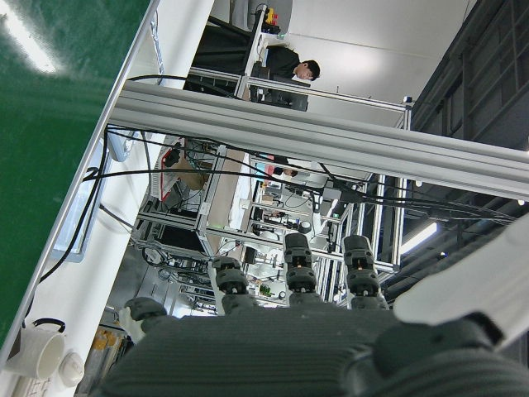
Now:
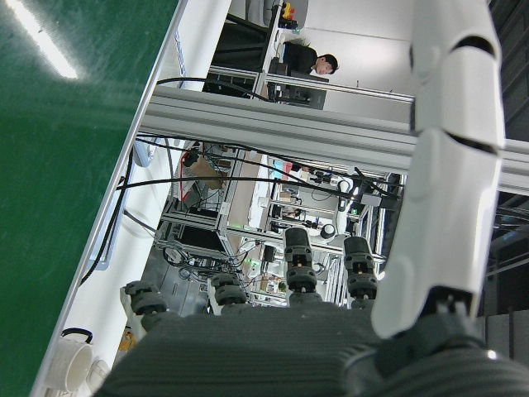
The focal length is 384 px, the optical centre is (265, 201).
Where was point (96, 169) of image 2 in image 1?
[68, 152]
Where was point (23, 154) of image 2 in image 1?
out of view
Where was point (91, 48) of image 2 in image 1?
[65, 40]
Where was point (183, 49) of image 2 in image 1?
[162, 48]
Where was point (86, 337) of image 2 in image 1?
[59, 326]
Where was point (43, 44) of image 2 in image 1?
[20, 34]
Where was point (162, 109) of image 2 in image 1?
[139, 104]
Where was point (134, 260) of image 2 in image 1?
[109, 256]
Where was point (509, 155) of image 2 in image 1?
[456, 154]
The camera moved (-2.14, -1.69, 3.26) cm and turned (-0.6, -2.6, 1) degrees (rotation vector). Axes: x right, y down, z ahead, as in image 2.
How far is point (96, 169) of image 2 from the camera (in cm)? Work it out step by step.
Match in image 1: (68, 152)
Lens distortion: small
Corrected for the turn = (68, 152) rotated by (0.6, 2.6, -1) degrees = (88, 152)
Disparity in y = 152 − 169 = -17 px
Pixels from centre = 152 − 201 = -49 px
Depth = (focal length × move down − pixels from centre × move ahead) ÷ disparity = (384 × (-1.69) − (-49) × 3.26) ÷ (-17) = (-648.96 − (-159.74)) ÷ (-17) = -489.22 ÷ (-17) = 28.8 cm
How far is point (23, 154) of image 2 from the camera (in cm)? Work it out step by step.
Match in image 1: out of view, so can't triangulate
Estimated depth ≈ 20.6 cm
